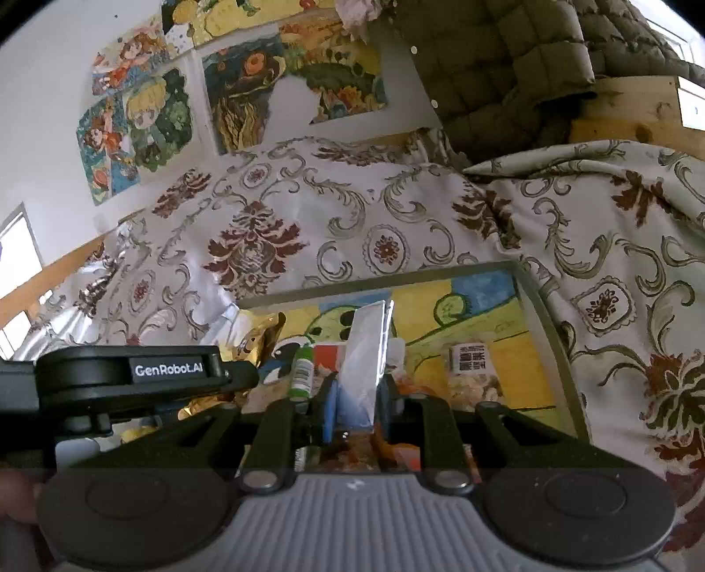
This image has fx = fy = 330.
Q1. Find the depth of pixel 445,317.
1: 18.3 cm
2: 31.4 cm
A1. 2

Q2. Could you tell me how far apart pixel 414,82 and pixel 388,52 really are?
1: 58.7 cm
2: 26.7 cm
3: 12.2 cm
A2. 3

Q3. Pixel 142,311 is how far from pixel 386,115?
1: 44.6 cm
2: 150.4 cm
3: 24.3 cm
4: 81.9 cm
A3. 4

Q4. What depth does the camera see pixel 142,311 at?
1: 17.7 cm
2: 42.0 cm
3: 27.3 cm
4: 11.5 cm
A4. 2

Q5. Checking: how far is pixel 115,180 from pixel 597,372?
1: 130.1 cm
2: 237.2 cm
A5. 1

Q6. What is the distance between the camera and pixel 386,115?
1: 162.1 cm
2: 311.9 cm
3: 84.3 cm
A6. 3

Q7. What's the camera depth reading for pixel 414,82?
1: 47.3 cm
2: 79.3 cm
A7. 2

